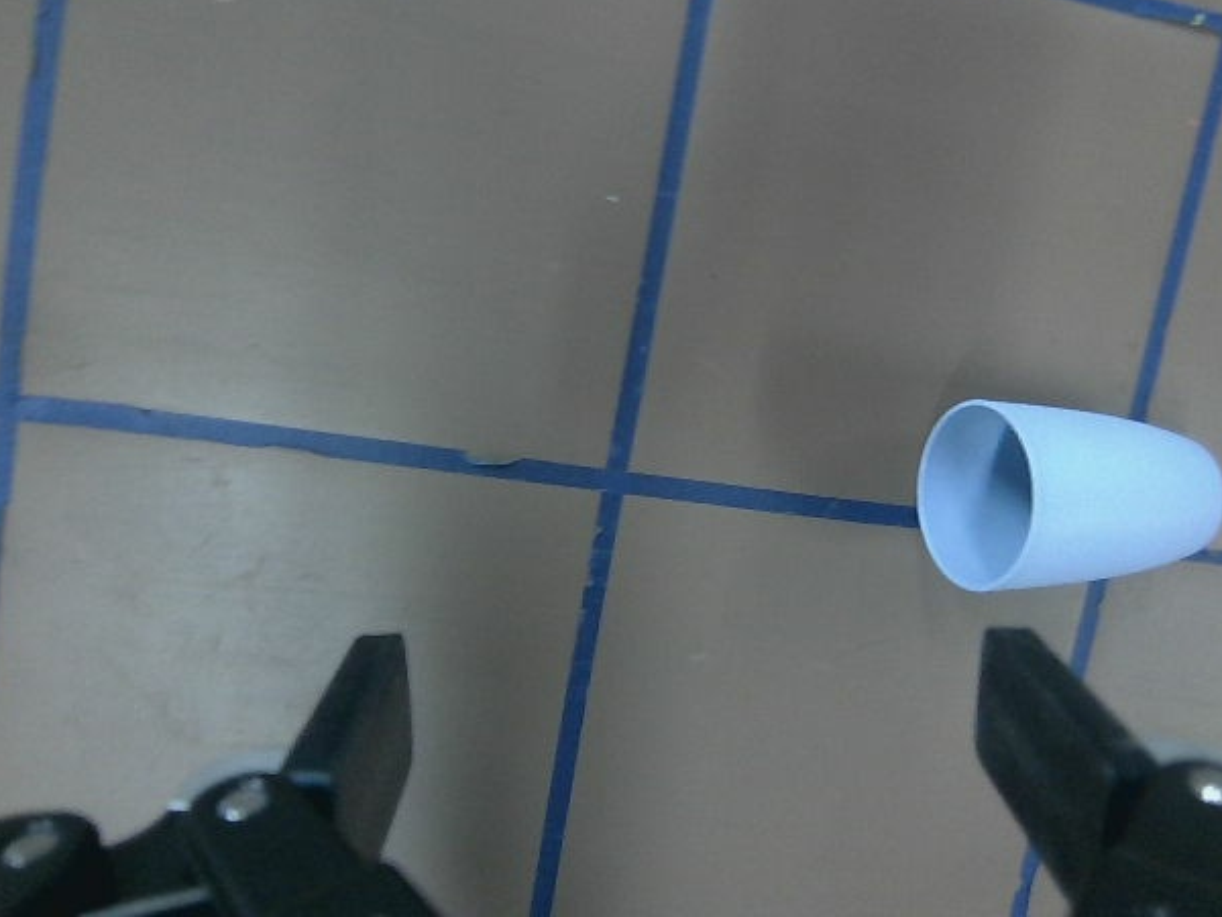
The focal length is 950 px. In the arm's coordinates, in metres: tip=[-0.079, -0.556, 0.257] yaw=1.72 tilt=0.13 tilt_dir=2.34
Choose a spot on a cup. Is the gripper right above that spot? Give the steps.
Cup: pixel (1039, 498)
Spot straight below the gripper: (602, 436)
Offset right in the image: about 0.154 m
Offset up in the image: about -0.015 m
Image right, in the arm's axes = (cos(yaw), sin(yaw)) = (cos(1.72), sin(1.72)) = (-0.149, 0.989)
Image up, in the arm's axes = (-sin(yaw), cos(yaw)) = (-0.989, -0.149)
Move = offset right * image right + offset up * image up = 0.154 * (-0.149, 0.989) + (-0.015) * (-0.989, -0.149) = (-0.008, 0.155) m
Target = tip + move = (-0.079, -0.556) + (-0.008, 0.155) = (-0.087, -0.401) m
Length of the move = sqrt((-0.008)^2 + 0.155^2) = 0.155 m
Lined up (within 0.02 m)? 0.155 >= 0.02, so no
